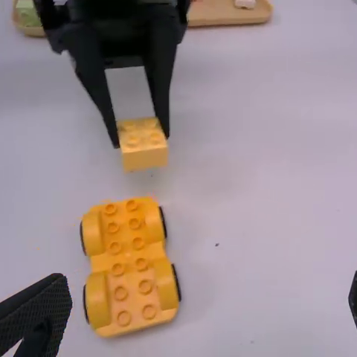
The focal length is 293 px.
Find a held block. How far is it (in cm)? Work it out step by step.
Position in the image: (143, 152)
Edge pixels: (119, 146), (167, 140)
Span in the image = sqrt((167 - 119)^2 + (146 - 140)^2) = 48 px
Physical span: about 3.2 cm
Distance = focal length * physical span / span in the image = 293 * 3.2 / 48 = 19.5 cm
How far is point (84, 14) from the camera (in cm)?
17.7
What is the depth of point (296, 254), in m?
0.24
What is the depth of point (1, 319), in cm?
6.6
